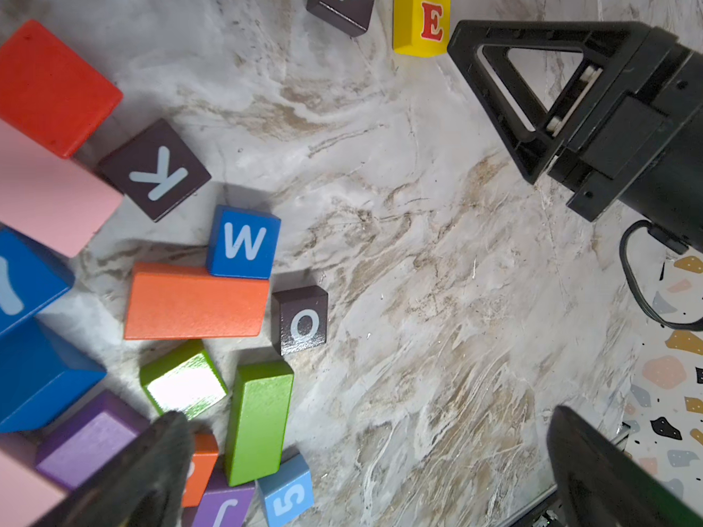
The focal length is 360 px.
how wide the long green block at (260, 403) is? My estimate is 31 mm.
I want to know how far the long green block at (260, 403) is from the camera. The camera is 195 mm from the long green block at (260, 403).
